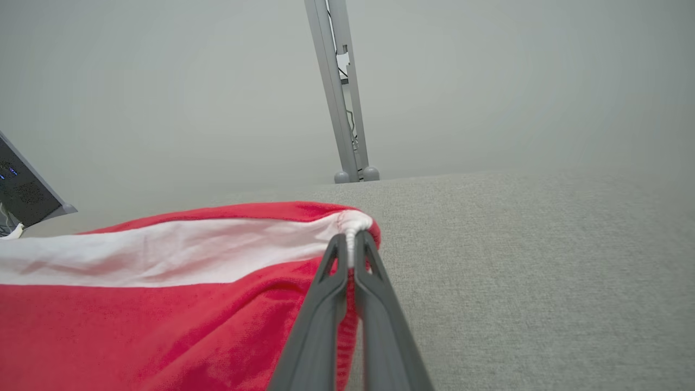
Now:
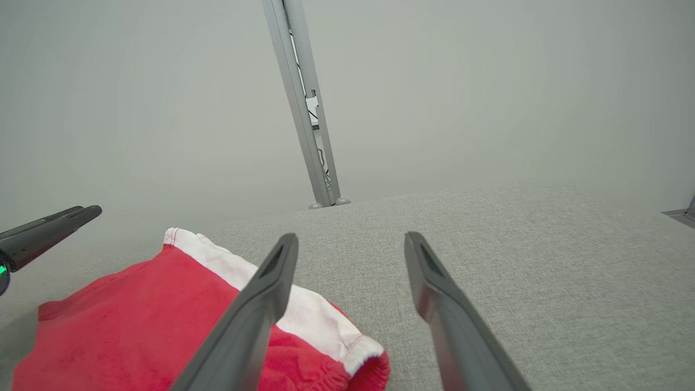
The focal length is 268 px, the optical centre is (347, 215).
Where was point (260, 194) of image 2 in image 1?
[285, 158]
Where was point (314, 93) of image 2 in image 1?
[345, 49]
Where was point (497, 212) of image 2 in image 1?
[542, 210]
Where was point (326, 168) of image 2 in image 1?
[354, 133]
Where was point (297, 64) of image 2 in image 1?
[328, 12]
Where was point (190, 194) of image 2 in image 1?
[218, 154]
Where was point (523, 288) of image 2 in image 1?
[558, 316]
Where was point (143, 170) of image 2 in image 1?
[171, 128]
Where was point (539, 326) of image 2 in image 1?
[570, 368]
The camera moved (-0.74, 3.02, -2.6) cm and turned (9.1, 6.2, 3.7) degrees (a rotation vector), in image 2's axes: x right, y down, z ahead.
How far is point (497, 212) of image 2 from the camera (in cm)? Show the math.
In image 1: (542, 210)
Lens distortion: small
With the camera's turn undone = (542, 210) rotated by (-9.1, -6.2, -3.7) degrees = (502, 241)
Parallax in y = 241 - 212 = 29 px
Pixels from centre = 241 - 215 = 26 px
Depth = (focal length * move down - pixels from centre * move ahead) / parallax = (268 * 3.02 - 26 * (-2.6)) / 29 = (809.36 - (-67.6)) / 29 = 876.96 / 29 = 30.2 cm
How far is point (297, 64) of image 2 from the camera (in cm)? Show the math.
In image 1: (328, 12)
Lens distortion: small
With the camera's turn undone = (328, 12) rotated by (-9.1, -6.2, -3.7) degrees = (291, 72)
Parallax in y = 72 - 64 = 8 px, too small to triangulate
Estimated depth: about 55.9 cm
